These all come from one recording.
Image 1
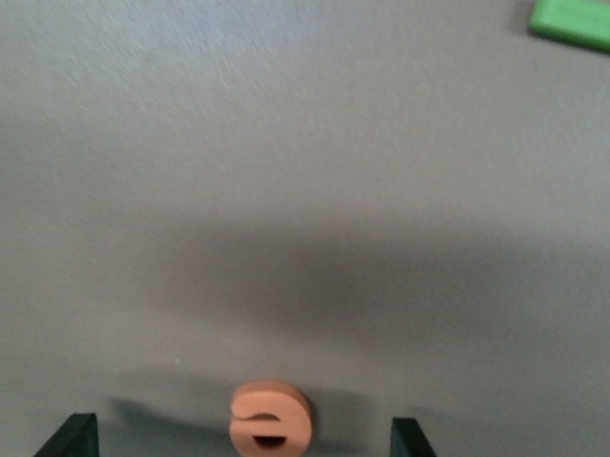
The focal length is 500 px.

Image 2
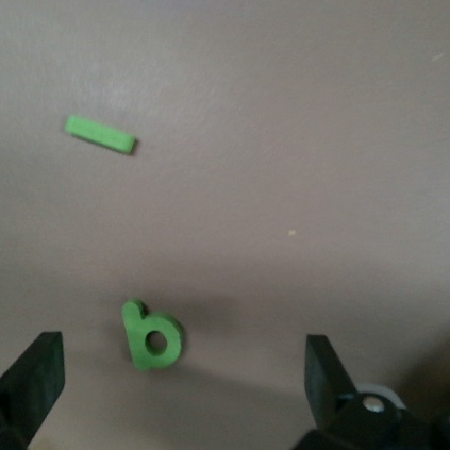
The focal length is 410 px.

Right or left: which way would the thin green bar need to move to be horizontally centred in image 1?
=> left
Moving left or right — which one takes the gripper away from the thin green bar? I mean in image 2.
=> right
